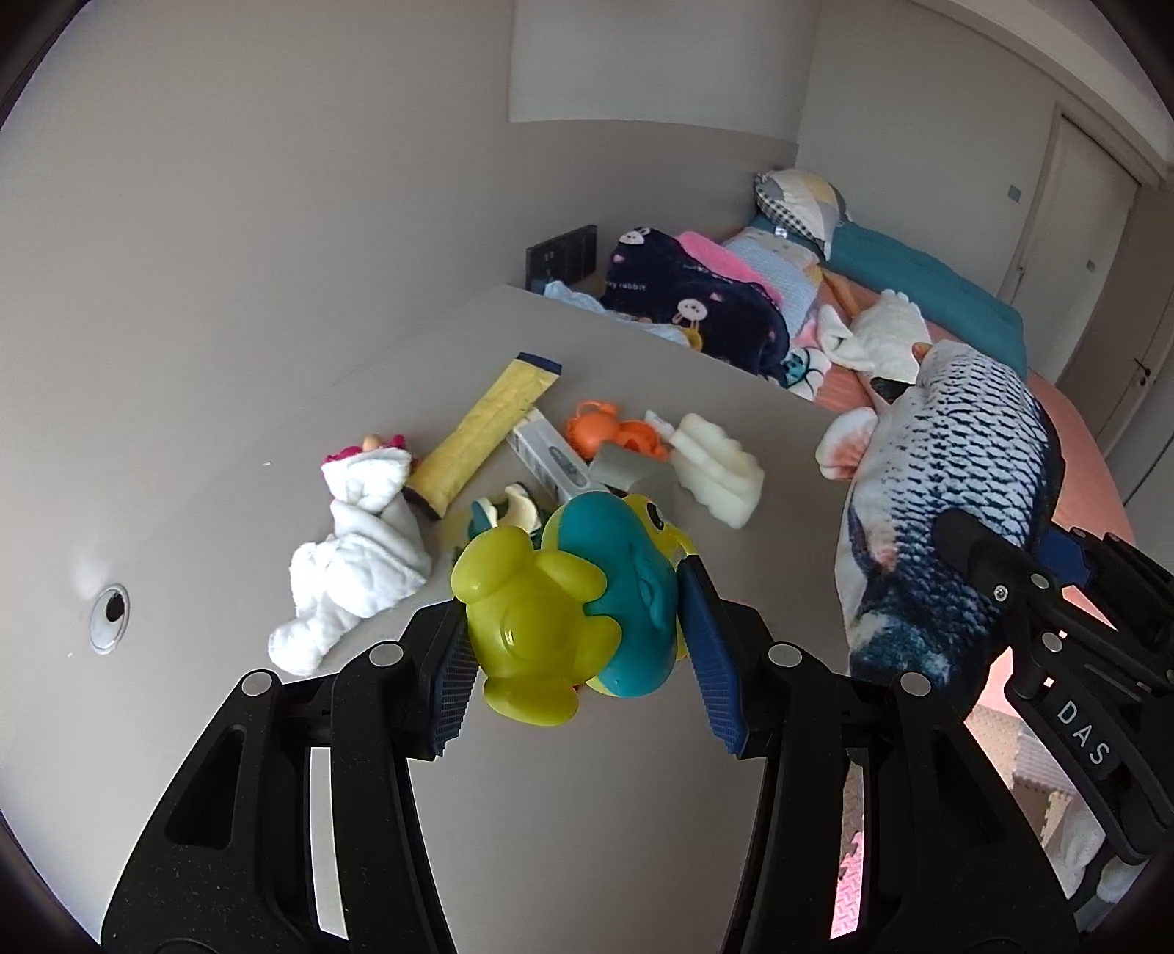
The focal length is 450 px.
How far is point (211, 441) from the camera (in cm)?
29.2
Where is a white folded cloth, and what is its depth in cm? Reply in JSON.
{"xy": [360, 566], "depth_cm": 22.1}
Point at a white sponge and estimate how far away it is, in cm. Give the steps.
Position in the image: (716, 467)
Opposite edges: (674, 432), (755, 506)
Size in pixels = sqrt((755 - 674)^2 + (506 - 432)^2) = 110 px
Actual size ≈ 7.8 cm
Distance from the camera = focal length * actual size / size in pixels = 450 * 7.8 / 110 = 31.9 cm
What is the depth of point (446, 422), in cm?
37.2
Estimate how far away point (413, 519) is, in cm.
26.7
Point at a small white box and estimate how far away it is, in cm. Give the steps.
Position in the image: (547, 456)
Opposite edges: (536, 478), (571, 447)
Size in pixels = sqrt((571 - 536)^2 + (478 - 447)^2) = 47 px
Actual size ≈ 3.3 cm
Distance from the camera = focal length * actual size / size in pixels = 450 * 3.3 / 47 = 31.6 cm
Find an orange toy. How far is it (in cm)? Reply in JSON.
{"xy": [617, 434], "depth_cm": 33.9}
